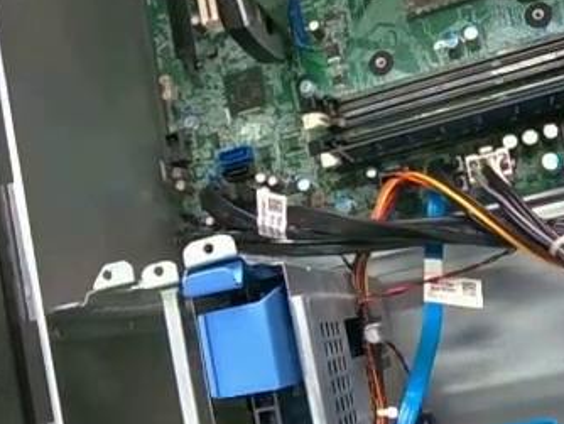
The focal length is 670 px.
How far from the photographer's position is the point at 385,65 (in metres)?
0.337

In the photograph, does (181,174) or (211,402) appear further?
(181,174)

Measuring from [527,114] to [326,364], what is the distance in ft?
0.506

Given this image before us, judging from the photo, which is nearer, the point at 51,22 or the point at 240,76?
the point at 51,22

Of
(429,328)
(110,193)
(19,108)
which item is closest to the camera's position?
(19,108)

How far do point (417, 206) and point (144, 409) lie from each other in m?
0.152

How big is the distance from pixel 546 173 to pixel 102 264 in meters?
0.199

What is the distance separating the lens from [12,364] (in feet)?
0.665

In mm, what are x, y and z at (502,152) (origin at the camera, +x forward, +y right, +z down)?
(291, 95, -25)

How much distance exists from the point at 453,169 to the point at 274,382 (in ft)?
0.502

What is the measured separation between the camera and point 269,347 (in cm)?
19.3

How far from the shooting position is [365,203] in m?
0.332

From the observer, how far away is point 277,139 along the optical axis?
35.2 cm

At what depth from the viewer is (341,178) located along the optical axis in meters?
0.337

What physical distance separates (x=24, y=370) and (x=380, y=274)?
15.9 centimetres

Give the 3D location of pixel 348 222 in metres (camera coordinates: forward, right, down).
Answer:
(0.264, 0.026, 0.004)

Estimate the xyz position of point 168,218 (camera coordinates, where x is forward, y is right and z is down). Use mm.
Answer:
(346, -58, 4)

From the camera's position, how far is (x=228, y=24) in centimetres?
29.5

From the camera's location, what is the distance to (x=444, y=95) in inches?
12.55

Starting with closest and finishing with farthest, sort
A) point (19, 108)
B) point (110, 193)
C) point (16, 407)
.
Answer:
point (16, 407), point (19, 108), point (110, 193)

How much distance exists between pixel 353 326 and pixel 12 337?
125 millimetres

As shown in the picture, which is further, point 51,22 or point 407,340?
point 407,340

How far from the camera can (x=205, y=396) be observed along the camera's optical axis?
204 millimetres
